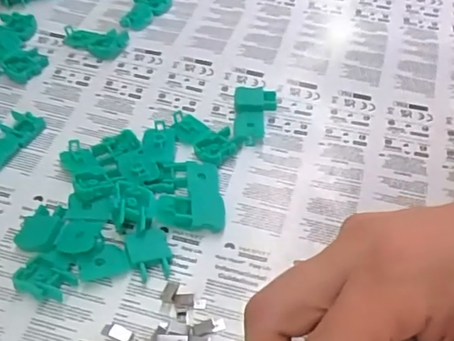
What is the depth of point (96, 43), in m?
0.341
